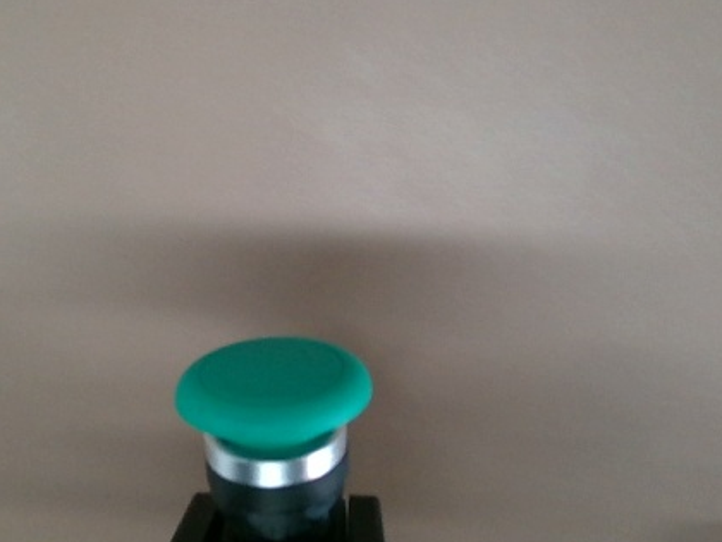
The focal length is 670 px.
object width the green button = 0.040 meters
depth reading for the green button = 0.138 meters
